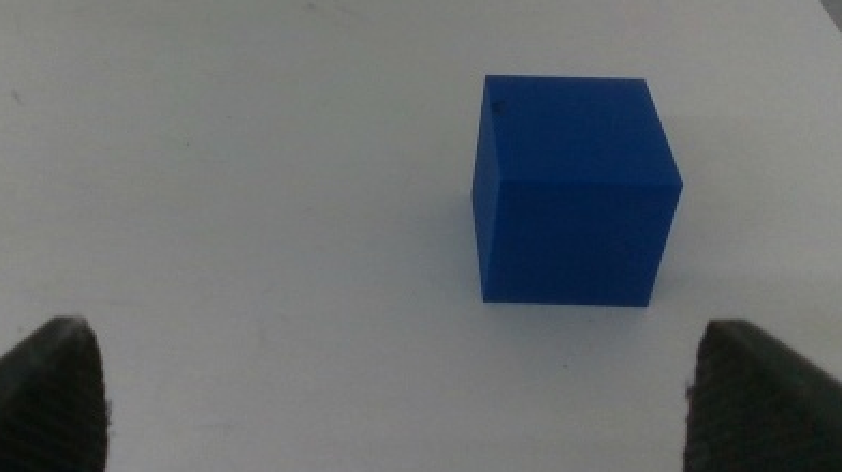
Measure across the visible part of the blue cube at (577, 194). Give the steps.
Real size ≈ 7.0 cm
Opposite edges: (575, 303), (580, 77)
Size in the image = sqrt((580 - 575)^2 + (303 - 77)^2) = 226 px
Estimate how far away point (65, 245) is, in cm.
32.1
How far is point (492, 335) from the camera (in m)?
0.297
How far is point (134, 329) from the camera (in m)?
0.295
